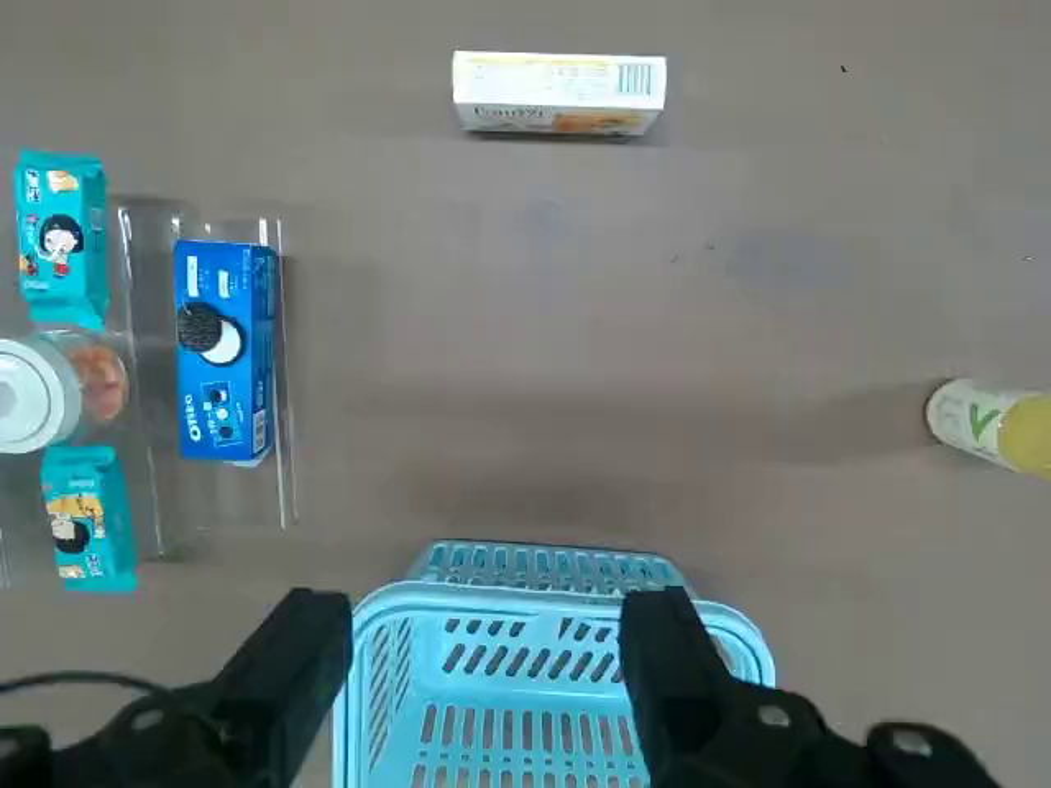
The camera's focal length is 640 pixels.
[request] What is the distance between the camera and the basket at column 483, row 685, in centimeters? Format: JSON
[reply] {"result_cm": 65.5}
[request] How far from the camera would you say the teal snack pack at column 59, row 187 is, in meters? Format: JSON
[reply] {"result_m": 0.442}
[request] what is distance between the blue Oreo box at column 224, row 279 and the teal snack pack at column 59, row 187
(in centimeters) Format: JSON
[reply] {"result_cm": 11.8}
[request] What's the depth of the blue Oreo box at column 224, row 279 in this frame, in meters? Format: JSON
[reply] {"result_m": 0.494}
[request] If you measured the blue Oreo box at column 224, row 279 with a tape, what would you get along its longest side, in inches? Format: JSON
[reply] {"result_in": 6.8}
